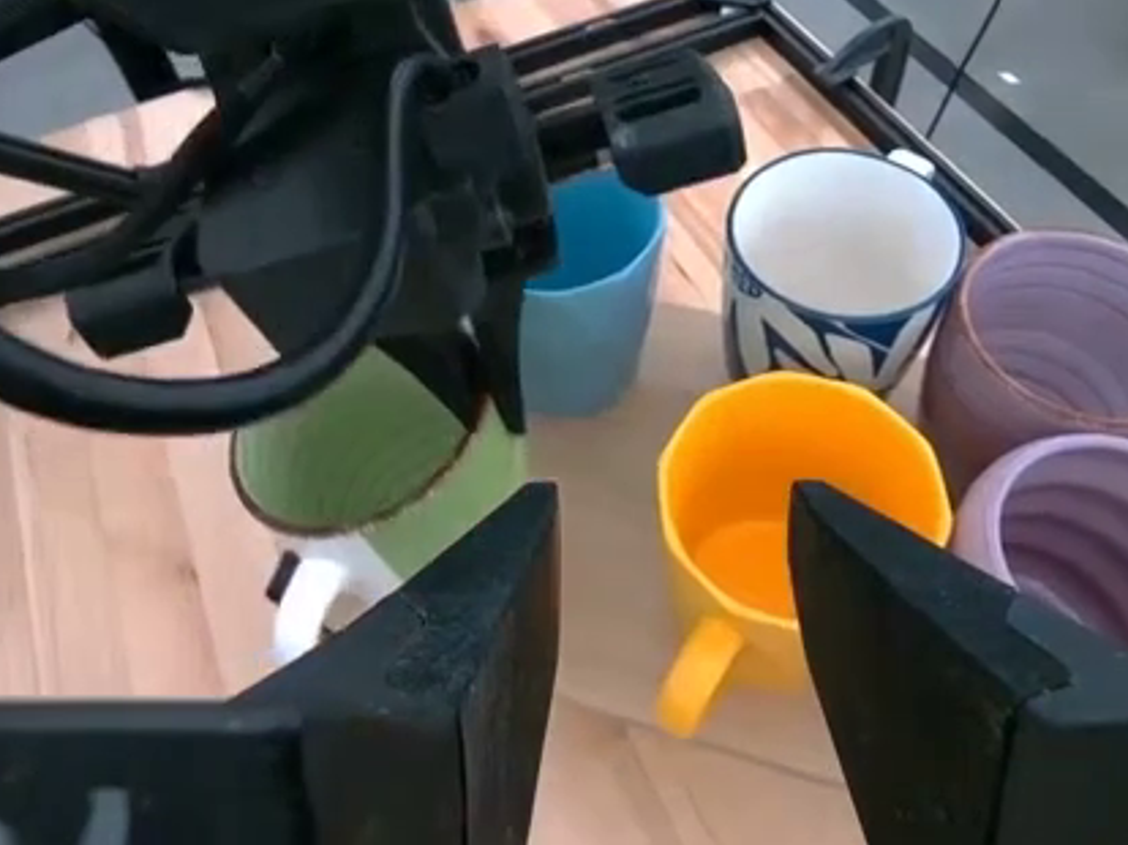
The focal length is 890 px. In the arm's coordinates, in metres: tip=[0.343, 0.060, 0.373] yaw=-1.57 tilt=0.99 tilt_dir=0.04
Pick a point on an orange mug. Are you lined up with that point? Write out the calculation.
Orange mug: at (791, 426)
Spot straight below the gripper: below the image
Gap right in the image ≈ 0.046 m
Gap up in the image ≈ 0.116 m
Image right, in the arm's axes = (cos(yaw), sin(yaw)) = (cos(-1.57), sin(-1.57)) = (0.001, -1.000)
Image up, in the arm's axes = (-sin(yaw), cos(yaw)) = (1.000, 0.001)
Move = gap right · image right + gap up · image up = 0.046 · (0.001, -1.000) + 0.116 · (1.000, 0.001) = (0.116, -0.046) m
Goal = tip + move = (0.343, 0.060) + (0.116, -0.046) = (0.459, 0.014) m
Length of the move = √(0.116² + (-0.046)²) = 0.125 m
Lined up (within 0.02 m)? 0.125 ≥ 0.02, so no
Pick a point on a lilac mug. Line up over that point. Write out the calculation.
Lilac mug: at (1093, 521)
Spot straight below the gripper: below the image
Gap right in the image ≈ 0.140 m
Gap up in the image ≈ 0.078 m
Image right, in the arm's axes = (cos(yaw), sin(yaw)) = (cos(-1.57), sin(-1.57)) = (0.001, -1.000)
Image up, in the arm's axes = (-sin(yaw), cos(yaw)) = (1.000, 0.001)
Move = gap right · image right + gap up · image up = 0.140 · (0.001, -1.000) + 0.078 · (1.000, 0.001) = (0.078, -0.140) m
Goal = tip + move = (0.343, 0.060) + (0.078, -0.140) = (0.421, -0.080) m
Length of the move = √(0.078² + (-0.140)²) = 0.160 m
Lined up to begin with (within 0.02 m)? 0.160 ≥ 0.02, so no
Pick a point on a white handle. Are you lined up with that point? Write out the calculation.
White handle: at (320, 576)
Spot straight below the gripper: below the image
Gap right in the image ≈ -0.106 m
Gap up in the image ≈ 0.058 m
Image right, in the arm's axes = (cos(yaw), sin(yaw)) = (cos(-1.57), sin(-1.57)) = (0.001, -1.000)
Image up, in the arm's axes = (-sin(yaw), cos(yaw)) = (1.000, 0.001)
Move = gap right · image right + gap up · image up = -0.106 · (0.001, -1.000) + 0.058 · (1.000, 0.001) = (0.058, 0.106) m
Goal = tip + move = (0.343, 0.060) + (0.058, 0.106) = (0.401, 0.166) m
Length of the move = √(0.058² + 0.106²) = 0.121 m
Lined up (within 0.02 m)? 0.121 ≥ 0.02, so no
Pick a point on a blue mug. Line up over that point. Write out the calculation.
Blue mug: at (846, 230)
Spot straight below the gripper: below the image
Gap right in the image ≈ 0.071 m
Gap up in the image ≈ 0.182 m
Image right, in the arm's axes = (cos(yaw), sin(yaw)) = (cos(-1.57), sin(-1.57)) = (0.001, -1.000)
Image up, in the arm's axes = (-sin(yaw), cos(yaw)) = (1.000, 0.001)
Move = gap right · image right + gap up · image up = 0.071 · (0.001, -1.000) + 0.182 · (1.000, 0.001) = (0.182, -0.071) m
Goal = tip + move = (0.343, 0.060) + (0.182, -0.071) = (0.525, -0.011) m
Length of the move = √(0.182² + (-0.071)²) = 0.195 m
Lined up to begin with (within 0.02 m)? 0.195 ≥ 0.02, so no
